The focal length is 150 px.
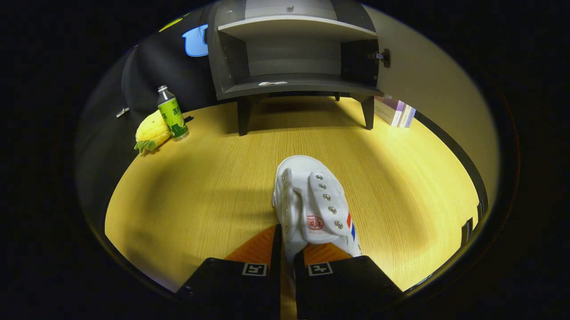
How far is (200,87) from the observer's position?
17.78 inches

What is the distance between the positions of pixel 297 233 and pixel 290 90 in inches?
9.50

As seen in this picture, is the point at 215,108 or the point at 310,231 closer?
the point at 310,231

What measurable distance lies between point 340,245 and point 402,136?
371mm

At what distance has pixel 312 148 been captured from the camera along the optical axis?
0.266 m

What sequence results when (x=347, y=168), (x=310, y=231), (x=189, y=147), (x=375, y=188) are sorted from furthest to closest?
1. (x=189, y=147)
2. (x=347, y=168)
3. (x=375, y=188)
4. (x=310, y=231)

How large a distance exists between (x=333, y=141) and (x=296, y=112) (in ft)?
0.557

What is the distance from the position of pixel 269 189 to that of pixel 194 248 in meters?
0.154

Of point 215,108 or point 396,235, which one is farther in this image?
point 215,108

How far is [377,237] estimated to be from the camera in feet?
0.462

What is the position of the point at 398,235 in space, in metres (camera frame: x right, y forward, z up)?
(0.152, 0.134, -0.111)

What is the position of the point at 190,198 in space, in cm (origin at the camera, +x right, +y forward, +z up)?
(-16.2, 19.5, -6.1)

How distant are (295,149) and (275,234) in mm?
183

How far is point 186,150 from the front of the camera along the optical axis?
0.950ft

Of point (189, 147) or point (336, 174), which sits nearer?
point (336, 174)

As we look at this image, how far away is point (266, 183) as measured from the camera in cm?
21.4

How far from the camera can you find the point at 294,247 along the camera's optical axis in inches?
3.70

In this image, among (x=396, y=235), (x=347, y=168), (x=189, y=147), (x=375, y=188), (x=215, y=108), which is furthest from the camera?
(x=215, y=108)

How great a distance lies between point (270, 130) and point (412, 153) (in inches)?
13.41

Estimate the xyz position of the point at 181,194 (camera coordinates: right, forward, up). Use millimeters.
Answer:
(-186, 200, -56)

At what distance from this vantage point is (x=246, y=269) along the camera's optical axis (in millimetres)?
60

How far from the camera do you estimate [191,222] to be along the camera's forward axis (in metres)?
0.164

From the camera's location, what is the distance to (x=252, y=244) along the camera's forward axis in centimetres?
10.0
